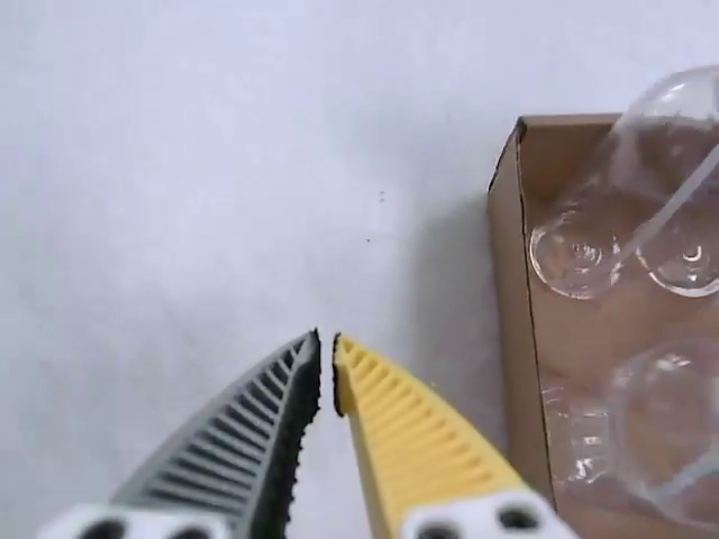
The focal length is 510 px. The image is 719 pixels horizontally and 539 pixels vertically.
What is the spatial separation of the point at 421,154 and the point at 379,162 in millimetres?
20

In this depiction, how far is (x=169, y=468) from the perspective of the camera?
0.09 meters

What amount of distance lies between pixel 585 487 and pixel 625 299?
7.4 centimetres

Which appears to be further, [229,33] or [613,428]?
[229,33]

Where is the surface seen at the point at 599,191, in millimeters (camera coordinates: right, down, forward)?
(87, -29, 184)

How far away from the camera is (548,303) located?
0.20 meters

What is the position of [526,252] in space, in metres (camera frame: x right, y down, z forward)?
(0.054, -0.006, 0.163)

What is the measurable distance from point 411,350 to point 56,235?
0.16 metres

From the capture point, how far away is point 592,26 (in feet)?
0.83

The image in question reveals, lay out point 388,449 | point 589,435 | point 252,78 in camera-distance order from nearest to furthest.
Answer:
1. point 388,449
2. point 589,435
3. point 252,78

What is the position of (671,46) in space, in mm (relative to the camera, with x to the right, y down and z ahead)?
(154, -111, 249)

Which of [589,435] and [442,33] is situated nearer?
[589,435]

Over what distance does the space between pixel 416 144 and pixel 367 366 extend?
13.9 cm

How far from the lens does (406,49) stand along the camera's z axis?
0.25m

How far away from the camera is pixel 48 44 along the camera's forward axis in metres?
0.25

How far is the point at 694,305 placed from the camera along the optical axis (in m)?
0.20

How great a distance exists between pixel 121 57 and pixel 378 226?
0.504 feet

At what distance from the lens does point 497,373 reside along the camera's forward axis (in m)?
0.20

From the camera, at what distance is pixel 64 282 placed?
0.21 metres

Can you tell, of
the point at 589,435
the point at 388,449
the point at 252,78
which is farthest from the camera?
the point at 252,78

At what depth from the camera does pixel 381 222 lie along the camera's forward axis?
0.716ft

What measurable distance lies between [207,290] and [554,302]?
14.1 centimetres

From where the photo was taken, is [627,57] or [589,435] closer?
[589,435]
